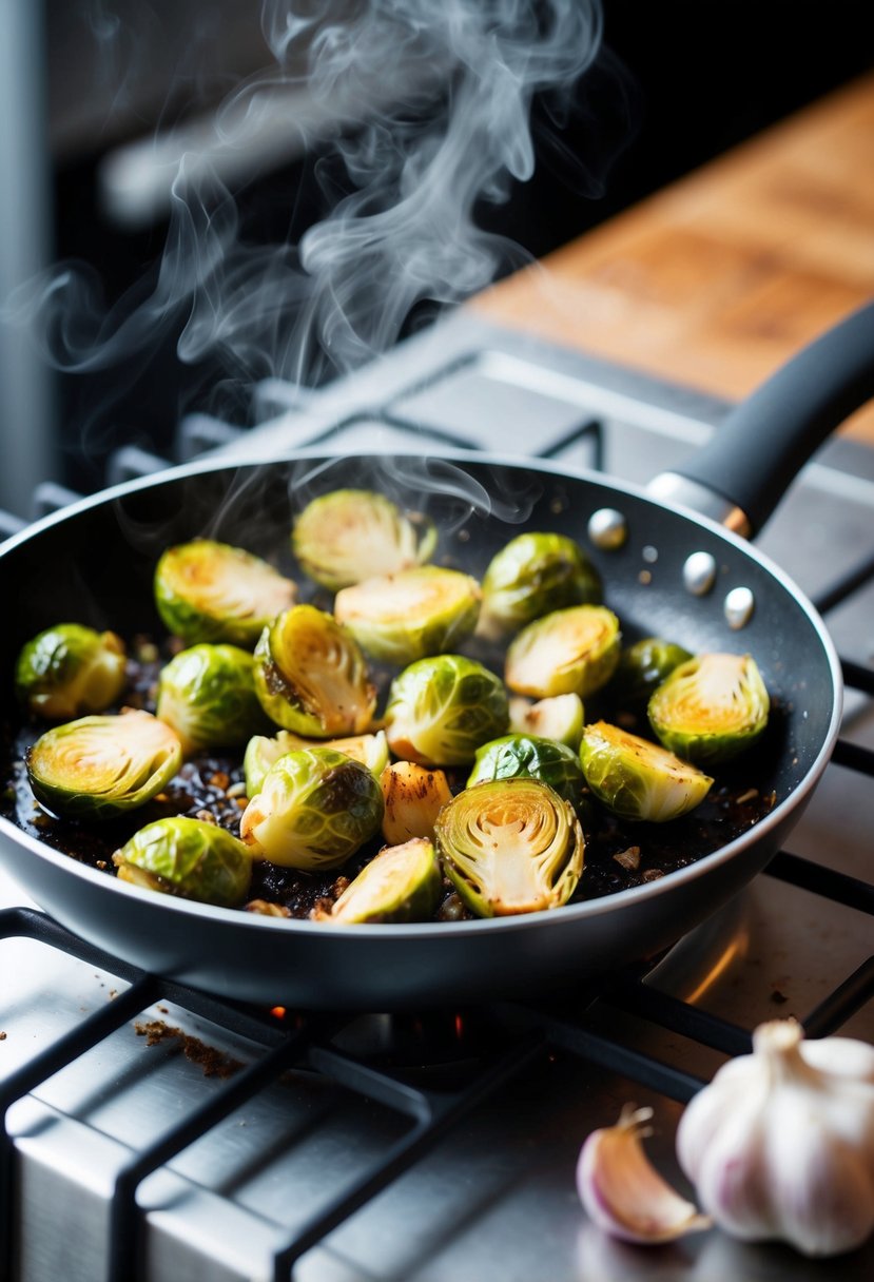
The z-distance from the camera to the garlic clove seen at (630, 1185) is 474 mm.
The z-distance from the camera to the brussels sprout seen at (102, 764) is 573 mm.
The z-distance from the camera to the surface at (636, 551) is 690 mm.
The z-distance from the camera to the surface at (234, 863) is 537 mm.
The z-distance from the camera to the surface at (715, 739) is 597 mm.
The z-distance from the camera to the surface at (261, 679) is 610 mm.
